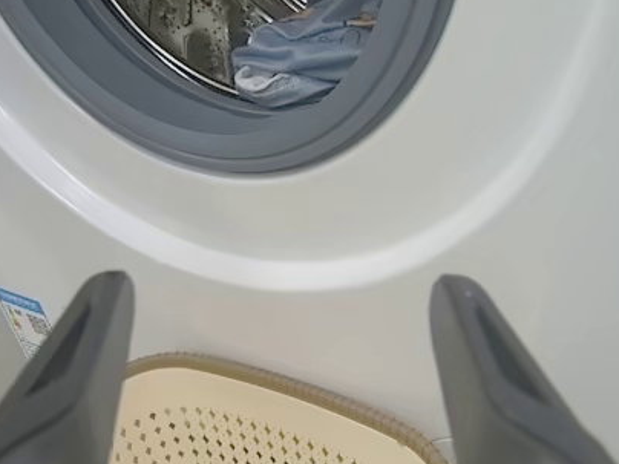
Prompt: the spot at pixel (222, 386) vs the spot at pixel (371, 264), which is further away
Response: The spot at pixel (222, 386), I'd say.

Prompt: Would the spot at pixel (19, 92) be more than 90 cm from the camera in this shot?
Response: No.

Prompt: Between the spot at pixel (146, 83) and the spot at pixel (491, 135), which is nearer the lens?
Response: Should be the spot at pixel (491, 135).

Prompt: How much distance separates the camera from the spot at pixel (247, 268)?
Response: Looks like 49.8 cm.

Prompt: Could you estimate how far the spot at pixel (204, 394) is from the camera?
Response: Looks like 56.2 cm.

